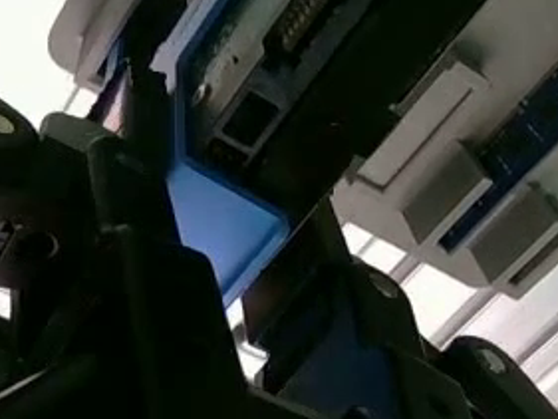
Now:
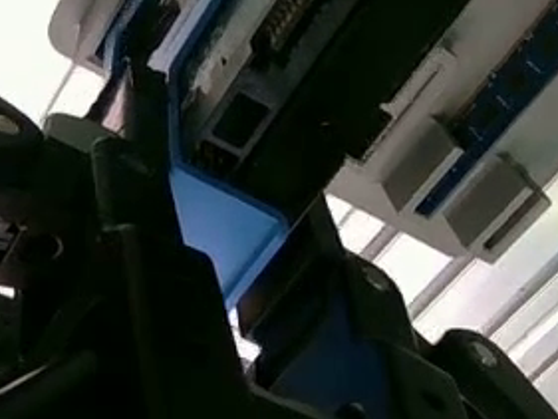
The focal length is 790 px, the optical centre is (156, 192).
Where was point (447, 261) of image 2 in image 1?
[470, 293]
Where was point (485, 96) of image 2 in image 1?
[516, 124]
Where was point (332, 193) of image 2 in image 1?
[351, 222]
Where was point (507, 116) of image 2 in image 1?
[539, 148]
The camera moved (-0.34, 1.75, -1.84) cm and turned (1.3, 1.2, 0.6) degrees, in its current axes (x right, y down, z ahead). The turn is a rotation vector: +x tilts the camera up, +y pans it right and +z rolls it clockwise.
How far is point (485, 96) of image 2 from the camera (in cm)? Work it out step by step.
Same point in image 1: (516, 124)
Lens distortion: small
Without the rotation = (516, 124) rotated by (-1.3, -1.2, -0.6) degrees = (495, 139)
Shift in y = 139 - 96 = 43 px
Pixels from centre = 139 - 192 = -53 px
Depth = (focal length * move down - pixels from centre * move ahead) / shift = (790 * 1.75 - (-53) * (-1.84)) / 43 = (1382.5 - 97.52) / 43 = 1284.98 / 43 = 29.9 cm
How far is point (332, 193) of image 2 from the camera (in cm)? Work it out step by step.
Same point in image 1: (351, 222)
Lens distortion: small
Without the rotation = (351, 222) rotated by (-1.3, -1.2, -0.6) degrees = (334, 238)
Shift in y = 238 - 193 = 45 px
Pixels from centre = 238 - 192 = 46 px
Depth = (focal length * move down - pixels from centre * move ahead) / shift = (790 * 1.75 - 46 * (-1.84)) / 45 = (1382.5 - (-84.64)) / 45 = 1467.14 / 45 = 32.6 cm
